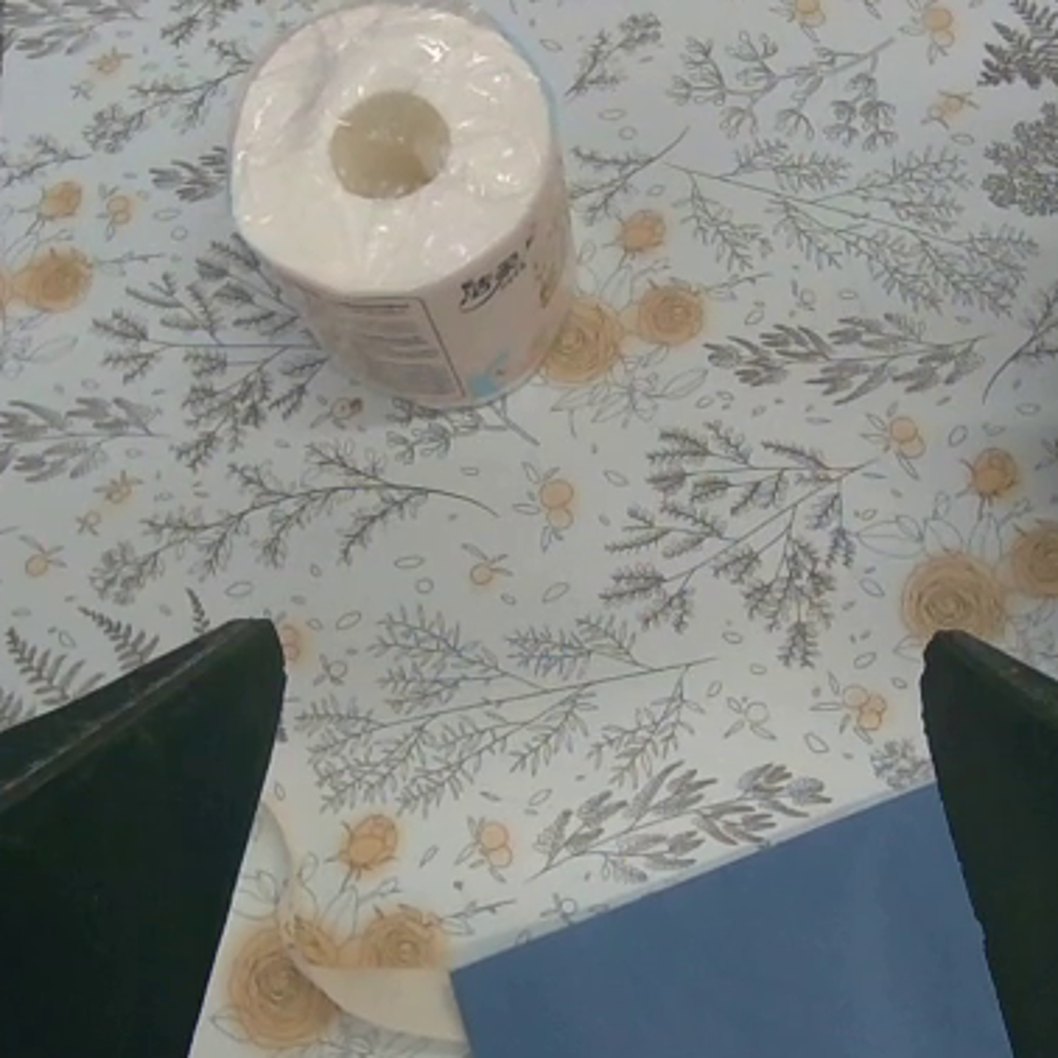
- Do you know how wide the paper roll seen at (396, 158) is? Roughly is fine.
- I'd estimate 103 mm.
